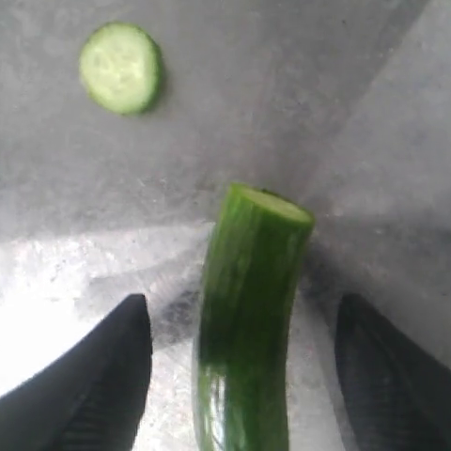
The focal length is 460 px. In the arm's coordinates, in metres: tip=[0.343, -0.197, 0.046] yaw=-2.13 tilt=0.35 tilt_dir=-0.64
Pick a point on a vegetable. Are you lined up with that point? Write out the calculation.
Vegetable: pixel (253, 263)
Going straight down, the gripper lands at: (244, 328)
Gap right in the picture ≈ 0.002 m
Gap up in the picture ≈ 0.018 m
Picture right, in the arm's axes = (cos(yaw), sin(yaw)) = (cos(-2.13), sin(-2.13)) = (-0.531, -0.848)
Picture up, in the arm's axes = (-sin(yaw), cos(yaw)) = (0.848, -0.531)
Move = gap right · picture right + gap up · picture up = 0.002 · (-0.531, -0.848) + 0.018 · (0.848, -0.531) = (0.014, -0.011) m
Goal = tip + move = (0.343, -0.197) + (0.014, -0.011) = (0.357, -0.208) m
Length of the move = √(0.014² + (-0.011)²) = 0.018 m
Lined up (within 0.02 m)? 0.018 < 0.02, so yes
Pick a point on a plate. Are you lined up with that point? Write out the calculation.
Plate: pixel (427, 141)
Going straight down, the gripper lands at: (244, 328)
Gap right in the picture ≈ 0.054 m
Gap up in the picture ≈ 0.051 m
Picture right, in the arm's axes = (cos(yaw), sin(yaw)) = (cos(-2.13), sin(-2.13)) = (-0.531, -0.848)
Picture up, in the arm's axes = (-sin(yaw), cos(yaw)) = (0.848, -0.531)
Move = gap right · picture right + gap up · picture up = 0.054 · (-0.531, -0.848) + 0.051 · (0.848, -0.531) = (0.015, -0.073) m
Goal = tip + move = (0.343, -0.197) + (0.015, -0.073) = (0.358, -0.270) m
Length of the move = √(0.015² + (-0.073)²) = 0.075 m
Lined up (within 0.02 m)? 0.075 ≥ 0.02, so no
